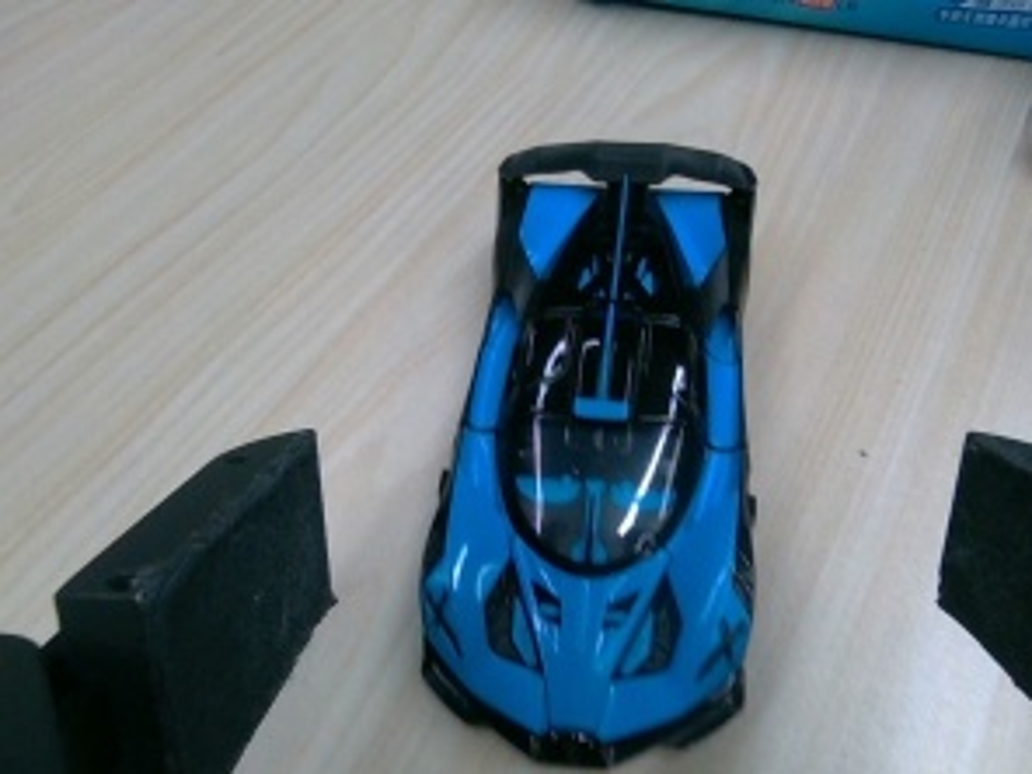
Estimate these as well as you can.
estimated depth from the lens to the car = 15 cm
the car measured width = 6 cm
